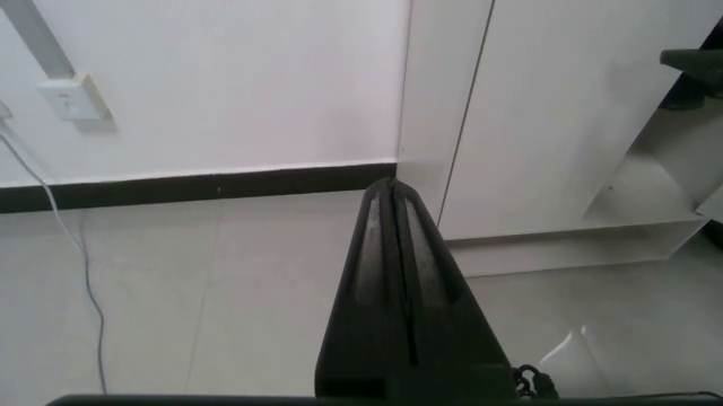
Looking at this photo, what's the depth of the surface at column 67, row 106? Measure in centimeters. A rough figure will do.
approximately 52 centimeters
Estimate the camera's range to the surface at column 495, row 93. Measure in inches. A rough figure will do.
approximately 14 inches
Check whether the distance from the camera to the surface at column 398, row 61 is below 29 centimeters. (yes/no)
no
